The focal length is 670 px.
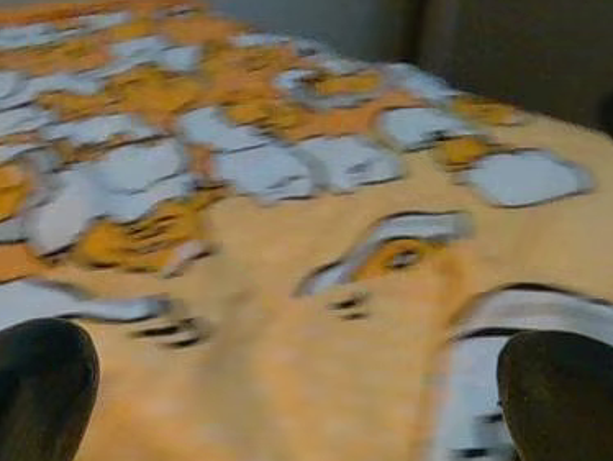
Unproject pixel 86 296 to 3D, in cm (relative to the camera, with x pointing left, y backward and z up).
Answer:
(15.4, -45.2, -4.6)

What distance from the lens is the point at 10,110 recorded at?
2.535 feet

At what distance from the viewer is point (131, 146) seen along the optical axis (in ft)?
2.286

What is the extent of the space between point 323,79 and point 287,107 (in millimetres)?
115

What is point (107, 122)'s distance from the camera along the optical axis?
2.490ft

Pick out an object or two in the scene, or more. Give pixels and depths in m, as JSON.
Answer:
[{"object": "blanket", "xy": [205, 227], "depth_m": 0.551}]

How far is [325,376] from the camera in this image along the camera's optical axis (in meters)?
0.379

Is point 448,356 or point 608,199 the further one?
point 608,199

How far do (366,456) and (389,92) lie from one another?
63.1 cm

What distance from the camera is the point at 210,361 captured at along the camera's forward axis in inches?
13.36

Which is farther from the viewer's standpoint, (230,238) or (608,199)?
(608,199)

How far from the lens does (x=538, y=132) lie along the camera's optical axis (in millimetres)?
800

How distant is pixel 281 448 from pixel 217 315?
0.417ft

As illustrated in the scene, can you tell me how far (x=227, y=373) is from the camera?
13.60 inches

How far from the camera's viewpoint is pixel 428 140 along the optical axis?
742mm

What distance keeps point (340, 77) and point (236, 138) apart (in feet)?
0.834

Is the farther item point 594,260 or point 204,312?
point 594,260

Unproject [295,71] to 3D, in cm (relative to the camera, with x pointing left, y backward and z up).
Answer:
(1.6, -95.4, 21.9)
